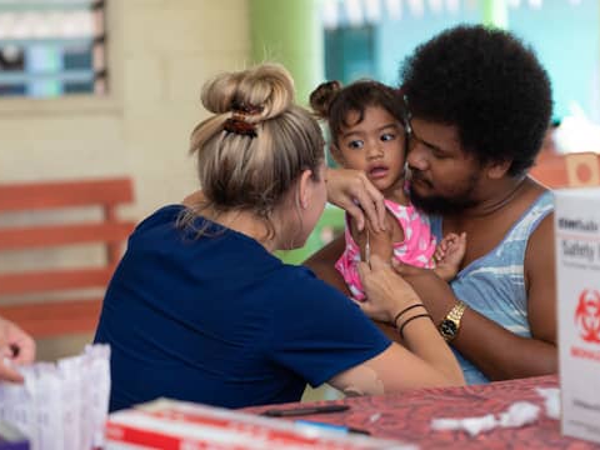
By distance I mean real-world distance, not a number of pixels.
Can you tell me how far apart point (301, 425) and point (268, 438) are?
0.29 ft

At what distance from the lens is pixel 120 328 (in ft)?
6.69

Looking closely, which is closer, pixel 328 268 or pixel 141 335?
pixel 141 335

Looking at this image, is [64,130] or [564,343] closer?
[564,343]

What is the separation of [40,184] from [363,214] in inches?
112

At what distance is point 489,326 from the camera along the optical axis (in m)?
2.13

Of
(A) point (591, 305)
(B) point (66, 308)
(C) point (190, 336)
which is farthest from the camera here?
(B) point (66, 308)

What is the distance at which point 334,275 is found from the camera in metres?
2.55

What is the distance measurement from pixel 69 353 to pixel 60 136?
0.86 metres

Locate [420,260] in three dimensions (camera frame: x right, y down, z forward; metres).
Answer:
(0.22, 0.07, 2.43)

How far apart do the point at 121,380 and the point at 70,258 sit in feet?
11.0

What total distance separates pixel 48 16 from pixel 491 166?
3.43 metres

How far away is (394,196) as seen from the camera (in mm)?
2657

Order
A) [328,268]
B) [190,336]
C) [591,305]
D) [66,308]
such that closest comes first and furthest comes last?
1. [591,305]
2. [190,336]
3. [328,268]
4. [66,308]

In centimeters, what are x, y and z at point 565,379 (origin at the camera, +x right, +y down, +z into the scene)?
(30, 18, 148)

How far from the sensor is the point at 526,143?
226 centimetres

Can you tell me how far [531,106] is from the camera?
2243mm

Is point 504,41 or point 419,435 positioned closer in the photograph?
point 419,435

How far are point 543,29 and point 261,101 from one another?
4797 mm

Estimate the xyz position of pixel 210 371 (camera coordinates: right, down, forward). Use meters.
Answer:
(-0.13, 0.22, 1.95)

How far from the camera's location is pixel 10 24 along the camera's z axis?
17.3ft

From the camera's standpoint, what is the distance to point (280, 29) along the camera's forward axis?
5.12 metres

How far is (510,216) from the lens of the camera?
7.40 feet
